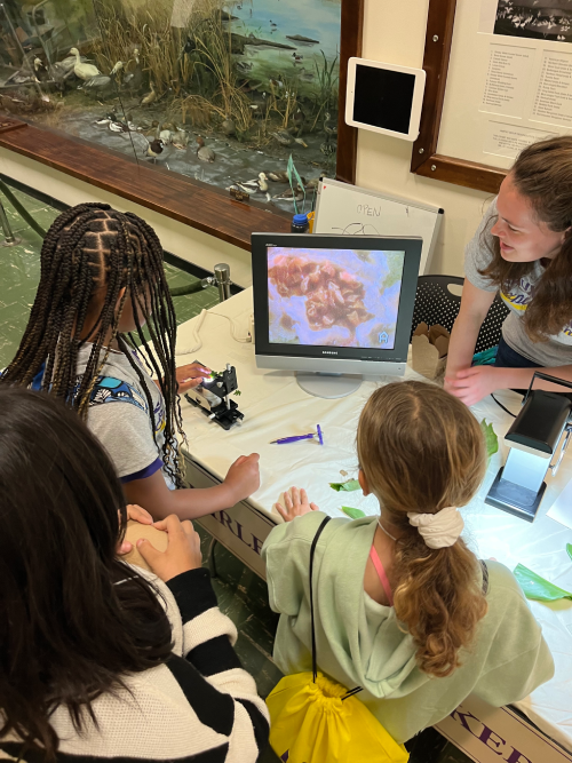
The range from the camera to the monitor stand @ (328, 384) is 162 centimeters.
Seen from the camera, the white scrunchie lies at a depth of 97 centimeters.
Measured from the camera, the surface at (522, 189) is 126 centimeters away.
The depth of the microscope @ (217, 397) is 152 centimeters.
The distance from the monitor stand @ (328, 384) to the blue pen @ (300, 437) is 19 centimeters.
When the blue pen and the surface at (357, 571) are compared by camera distance, the farther is the blue pen.
